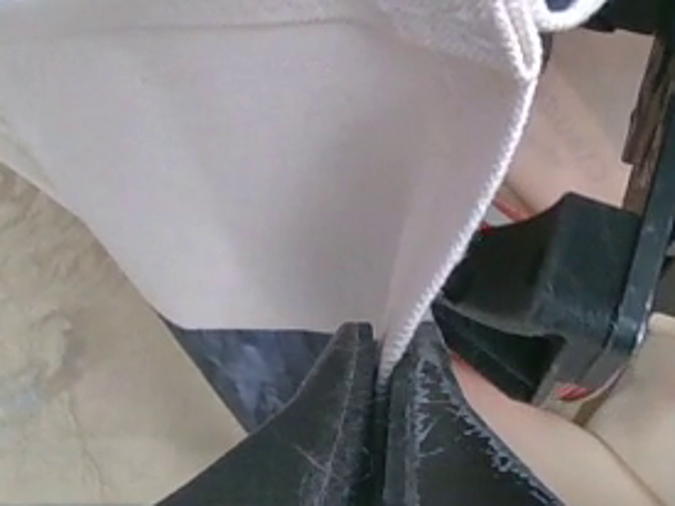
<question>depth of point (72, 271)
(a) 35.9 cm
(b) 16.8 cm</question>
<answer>a</answer>
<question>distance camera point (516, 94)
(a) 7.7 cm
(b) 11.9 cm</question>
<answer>b</answer>
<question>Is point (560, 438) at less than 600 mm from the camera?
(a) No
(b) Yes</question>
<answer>b</answer>
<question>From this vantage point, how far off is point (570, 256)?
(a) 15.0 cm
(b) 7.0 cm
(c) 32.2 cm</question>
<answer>a</answer>
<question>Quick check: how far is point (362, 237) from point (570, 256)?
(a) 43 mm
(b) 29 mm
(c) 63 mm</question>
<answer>a</answer>
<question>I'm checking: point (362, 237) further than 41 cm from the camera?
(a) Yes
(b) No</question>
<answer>b</answer>
